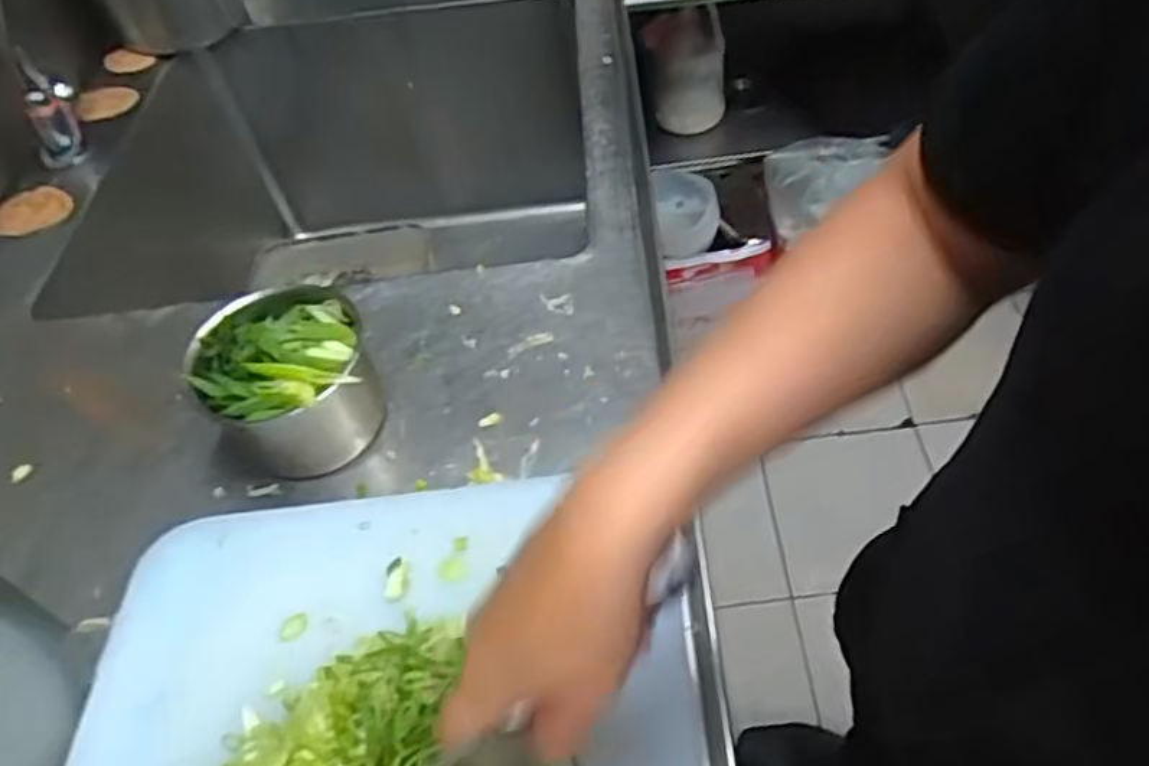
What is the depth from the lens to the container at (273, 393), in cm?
60.6
